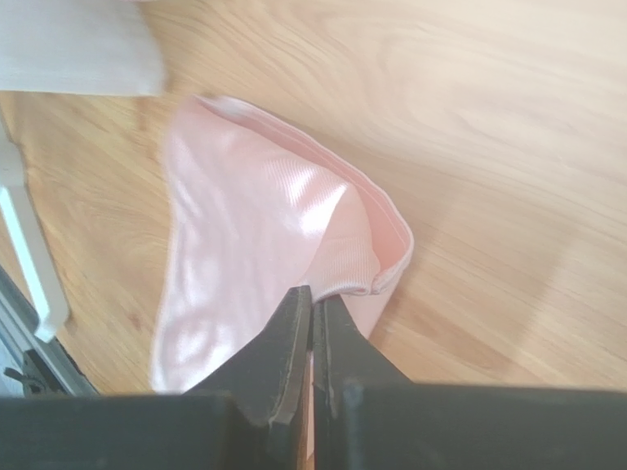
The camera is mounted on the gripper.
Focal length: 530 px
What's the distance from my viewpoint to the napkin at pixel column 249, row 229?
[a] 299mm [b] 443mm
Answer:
a
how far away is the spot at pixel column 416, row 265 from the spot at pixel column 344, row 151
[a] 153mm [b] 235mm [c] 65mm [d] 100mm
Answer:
c
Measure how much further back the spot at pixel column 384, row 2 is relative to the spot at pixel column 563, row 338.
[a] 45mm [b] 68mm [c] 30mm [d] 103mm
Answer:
c
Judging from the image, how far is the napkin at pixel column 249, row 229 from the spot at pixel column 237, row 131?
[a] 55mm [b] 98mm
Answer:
a
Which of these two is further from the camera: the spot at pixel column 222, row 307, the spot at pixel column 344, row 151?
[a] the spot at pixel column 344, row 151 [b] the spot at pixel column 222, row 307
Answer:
b
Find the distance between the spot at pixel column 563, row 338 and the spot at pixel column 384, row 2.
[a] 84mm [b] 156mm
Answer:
b
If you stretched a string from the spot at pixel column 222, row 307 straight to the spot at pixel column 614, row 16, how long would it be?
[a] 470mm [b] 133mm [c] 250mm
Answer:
c
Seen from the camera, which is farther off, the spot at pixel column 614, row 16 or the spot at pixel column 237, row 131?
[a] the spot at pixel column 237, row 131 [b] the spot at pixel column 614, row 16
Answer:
a
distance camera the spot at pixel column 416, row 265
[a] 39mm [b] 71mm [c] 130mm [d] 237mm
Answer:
d
